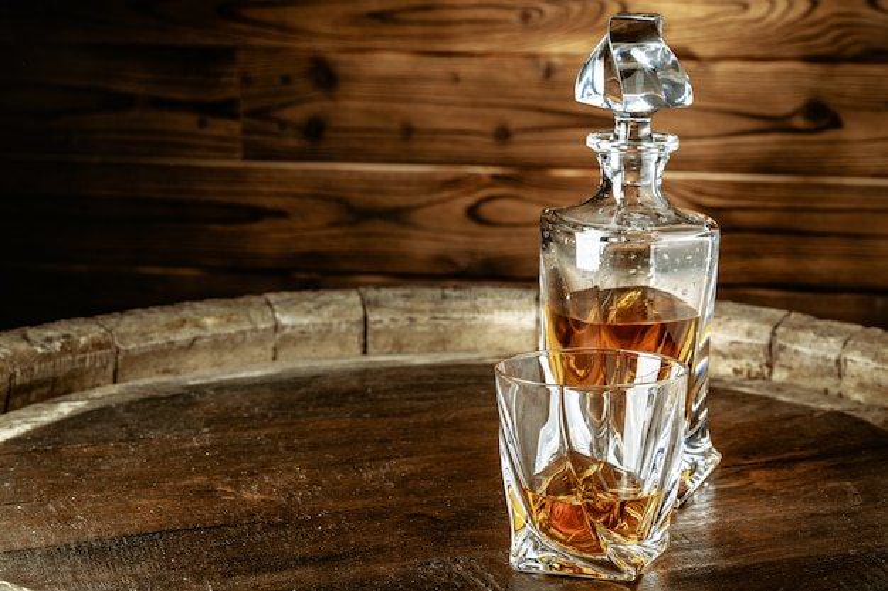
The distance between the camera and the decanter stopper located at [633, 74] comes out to 101.0 centimetres.
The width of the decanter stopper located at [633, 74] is 6.7 centimetres.
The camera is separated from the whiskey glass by 92.3 centimetres.
